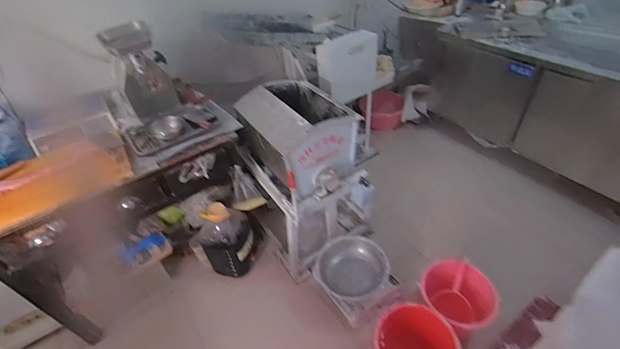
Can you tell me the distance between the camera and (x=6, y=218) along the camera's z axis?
1.175 metres

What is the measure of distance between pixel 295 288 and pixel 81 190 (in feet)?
3.837

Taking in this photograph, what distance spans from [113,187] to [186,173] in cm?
28.7

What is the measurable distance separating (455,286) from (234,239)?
45.41 inches

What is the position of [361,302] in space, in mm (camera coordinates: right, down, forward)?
(248, 620, 1544)

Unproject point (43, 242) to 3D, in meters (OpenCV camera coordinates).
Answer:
(-1.072, 0.271, 1.282)

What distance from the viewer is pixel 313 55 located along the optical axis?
6.699 feet

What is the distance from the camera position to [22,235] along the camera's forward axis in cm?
121.8

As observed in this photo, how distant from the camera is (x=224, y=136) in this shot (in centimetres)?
154.5

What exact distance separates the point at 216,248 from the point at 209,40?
124.0 cm

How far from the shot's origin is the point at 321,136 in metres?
1.492

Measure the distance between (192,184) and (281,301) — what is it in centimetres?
80.8

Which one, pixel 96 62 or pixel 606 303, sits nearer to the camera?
pixel 606 303

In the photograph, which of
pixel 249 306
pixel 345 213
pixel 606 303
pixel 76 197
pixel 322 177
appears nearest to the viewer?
pixel 606 303

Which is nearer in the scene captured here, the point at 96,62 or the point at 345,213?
the point at 96,62

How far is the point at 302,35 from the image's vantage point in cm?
189.5

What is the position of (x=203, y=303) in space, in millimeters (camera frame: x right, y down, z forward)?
(-602, 727, 1804)

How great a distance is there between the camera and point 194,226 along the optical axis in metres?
1.971

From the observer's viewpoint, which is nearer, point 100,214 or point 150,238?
point 100,214

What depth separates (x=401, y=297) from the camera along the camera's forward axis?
166.3cm

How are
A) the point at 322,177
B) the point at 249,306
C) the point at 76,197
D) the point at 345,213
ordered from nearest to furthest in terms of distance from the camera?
the point at 76,197 → the point at 322,177 → the point at 249,306 → the point at 345,213

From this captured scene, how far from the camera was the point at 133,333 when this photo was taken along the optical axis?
171.4cm

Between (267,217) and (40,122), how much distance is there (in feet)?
4.343
